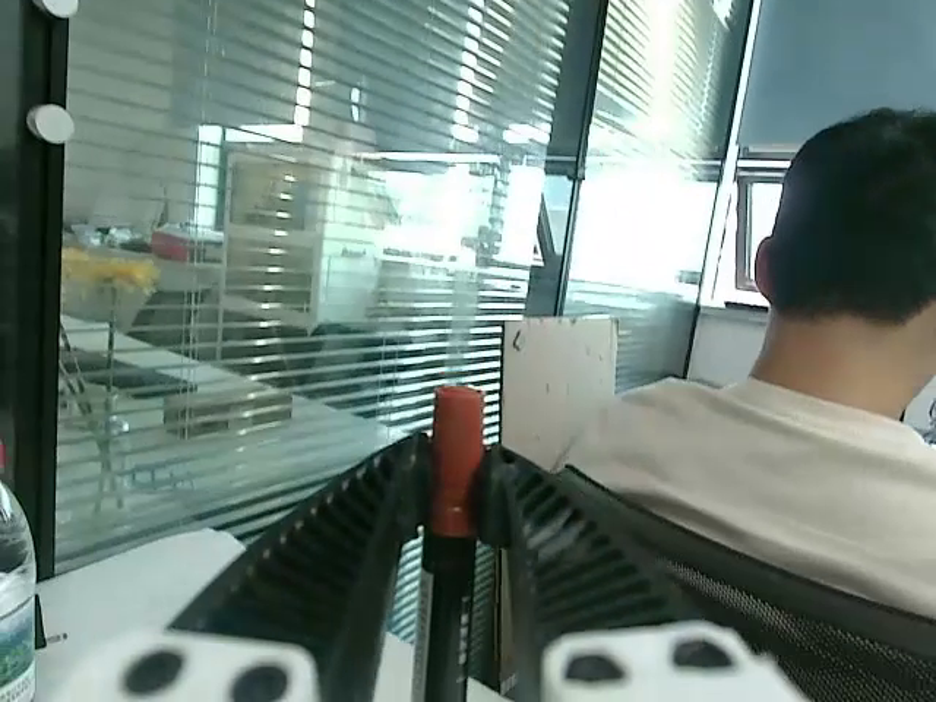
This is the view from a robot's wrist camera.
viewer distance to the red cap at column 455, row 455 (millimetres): 130
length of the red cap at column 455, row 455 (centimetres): 3.0
